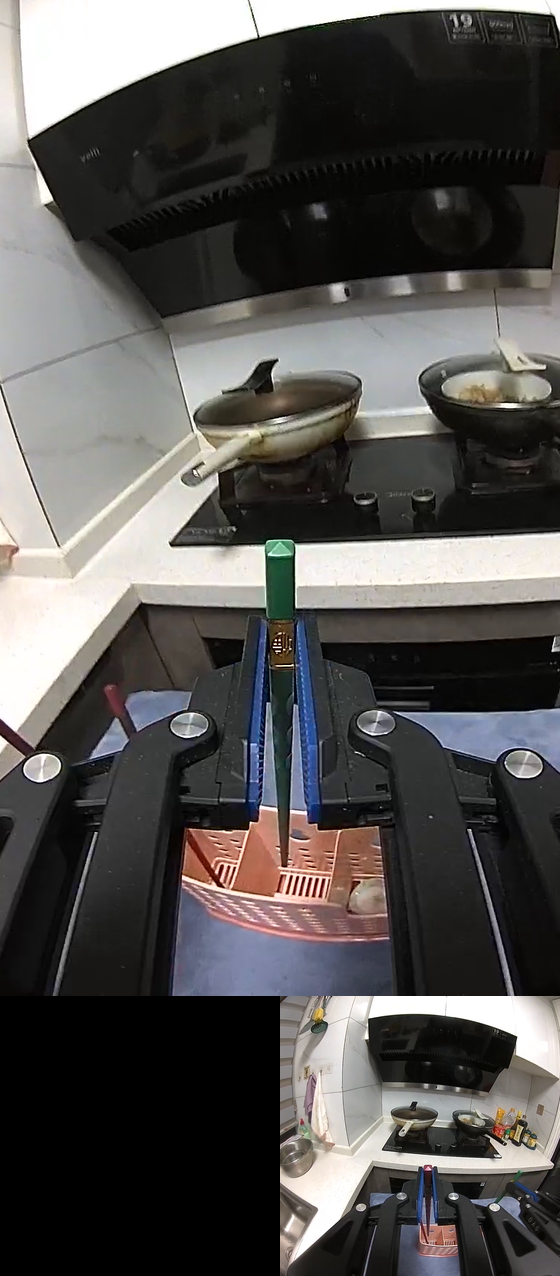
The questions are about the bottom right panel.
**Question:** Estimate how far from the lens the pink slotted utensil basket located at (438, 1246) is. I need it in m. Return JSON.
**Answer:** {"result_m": 0.235}

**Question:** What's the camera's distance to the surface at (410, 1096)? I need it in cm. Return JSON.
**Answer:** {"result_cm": 111.0}

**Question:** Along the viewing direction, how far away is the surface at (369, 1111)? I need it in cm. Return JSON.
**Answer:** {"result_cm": 90.9}

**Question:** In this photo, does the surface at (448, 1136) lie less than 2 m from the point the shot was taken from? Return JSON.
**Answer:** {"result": true}

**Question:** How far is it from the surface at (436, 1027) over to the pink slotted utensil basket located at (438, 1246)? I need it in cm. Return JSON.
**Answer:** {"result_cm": 90.8}

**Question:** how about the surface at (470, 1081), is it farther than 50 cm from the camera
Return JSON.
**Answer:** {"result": true}

